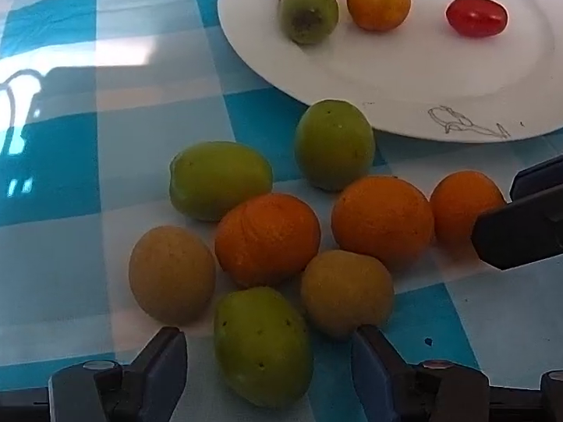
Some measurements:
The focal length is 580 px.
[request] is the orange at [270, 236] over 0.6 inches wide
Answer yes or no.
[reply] yes
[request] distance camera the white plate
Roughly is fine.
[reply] 10 inches, roughly.
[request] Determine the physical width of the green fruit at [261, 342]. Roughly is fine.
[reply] roughly 1 inch
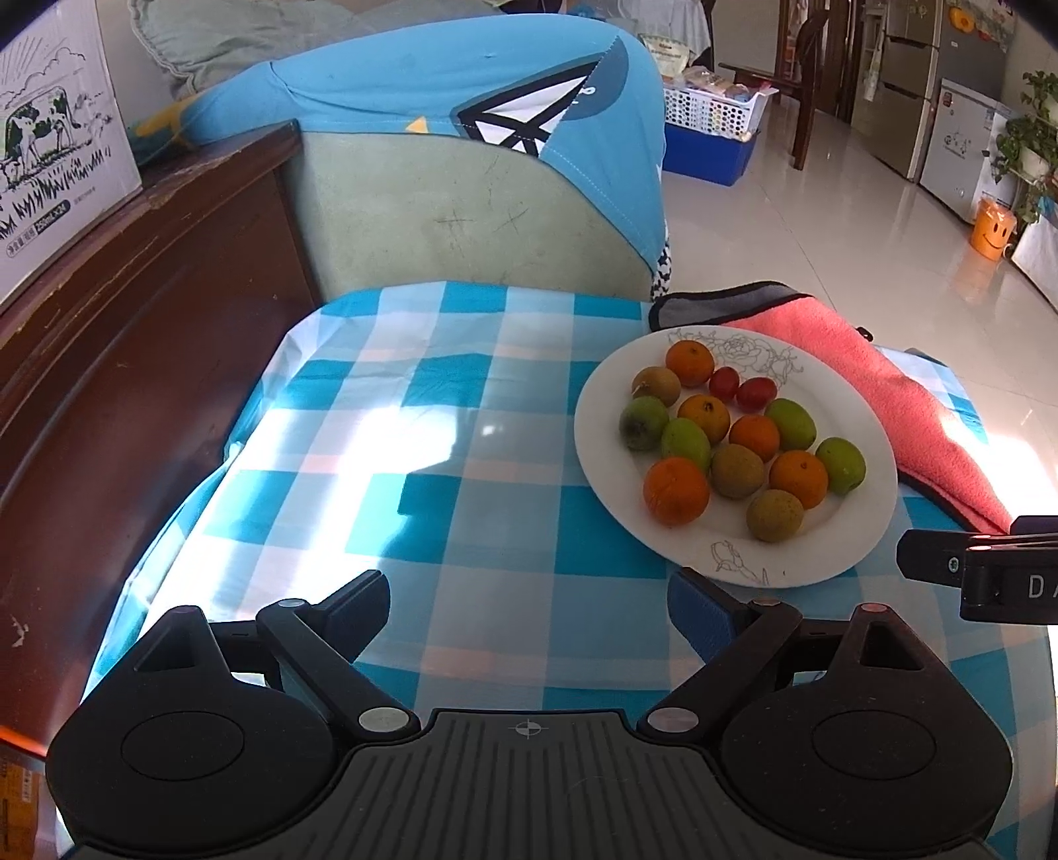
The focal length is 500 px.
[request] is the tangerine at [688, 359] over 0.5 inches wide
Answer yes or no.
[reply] yes
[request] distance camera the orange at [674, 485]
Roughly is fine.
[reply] 9 inches, roughly.
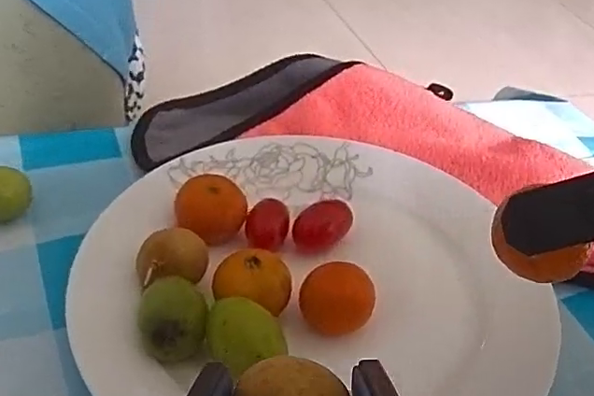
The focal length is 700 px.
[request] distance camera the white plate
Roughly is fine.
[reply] 11 inches, roughly.
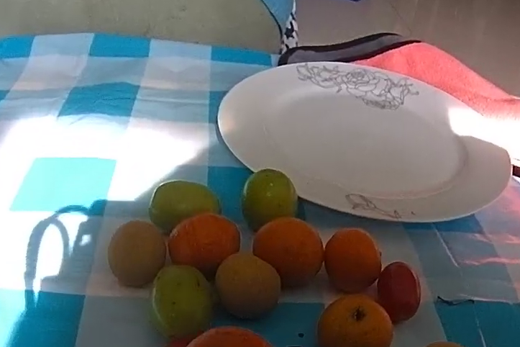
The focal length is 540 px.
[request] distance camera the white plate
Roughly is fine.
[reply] 14 inches, roughly.
